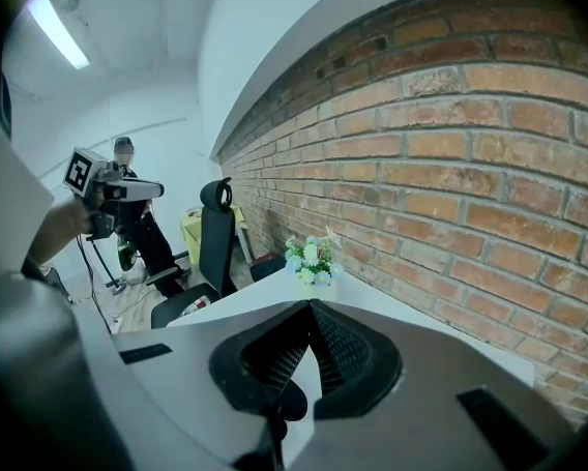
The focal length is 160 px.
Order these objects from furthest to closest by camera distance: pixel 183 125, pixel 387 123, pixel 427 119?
1. pixel 183 125
2. pixel 387 123
3. pixel 427 119

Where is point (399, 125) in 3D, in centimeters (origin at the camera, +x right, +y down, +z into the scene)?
(20.4, -21.7, 22.6)

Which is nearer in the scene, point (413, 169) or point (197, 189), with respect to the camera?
point (413, 169)

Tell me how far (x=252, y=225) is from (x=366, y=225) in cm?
126.9

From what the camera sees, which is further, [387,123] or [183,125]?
[183,125]

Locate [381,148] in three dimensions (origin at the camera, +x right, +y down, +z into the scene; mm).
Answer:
(188, -189, 279)

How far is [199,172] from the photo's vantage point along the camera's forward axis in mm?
2111

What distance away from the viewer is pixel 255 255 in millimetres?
1955

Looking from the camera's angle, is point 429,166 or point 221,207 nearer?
point 429,166

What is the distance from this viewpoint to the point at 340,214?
465mm

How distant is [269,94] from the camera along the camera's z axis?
1.758 ft

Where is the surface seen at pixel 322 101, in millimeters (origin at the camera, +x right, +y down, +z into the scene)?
(73, -378, 351)

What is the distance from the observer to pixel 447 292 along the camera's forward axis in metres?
0.245

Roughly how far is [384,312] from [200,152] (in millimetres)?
2766

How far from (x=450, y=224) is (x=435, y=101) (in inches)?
8.96

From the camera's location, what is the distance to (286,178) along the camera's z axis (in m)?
0.667

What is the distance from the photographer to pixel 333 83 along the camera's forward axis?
11.56 inches

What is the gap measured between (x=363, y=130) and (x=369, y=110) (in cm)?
4.9

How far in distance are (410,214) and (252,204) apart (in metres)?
1.166

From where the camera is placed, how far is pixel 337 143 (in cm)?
37.0

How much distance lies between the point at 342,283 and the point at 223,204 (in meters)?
0.641

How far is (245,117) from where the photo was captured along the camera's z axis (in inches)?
32.27

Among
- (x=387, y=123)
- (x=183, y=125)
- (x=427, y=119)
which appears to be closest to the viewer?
(x=427, y=119)
